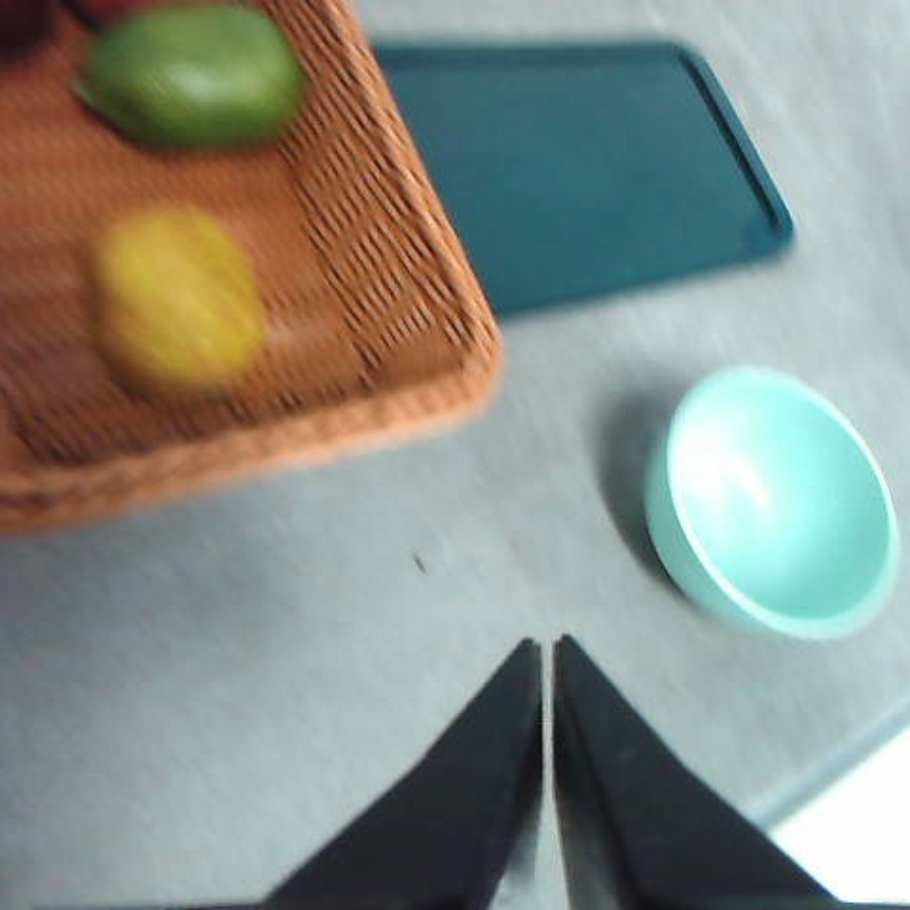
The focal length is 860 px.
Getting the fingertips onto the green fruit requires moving 135 millimetres left, 90 millimetres up and 247 millimetres forward.
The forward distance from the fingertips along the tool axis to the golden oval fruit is 182 millimetres.
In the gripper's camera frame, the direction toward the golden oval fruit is up.
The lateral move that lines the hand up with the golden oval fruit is 124 millimetres left.
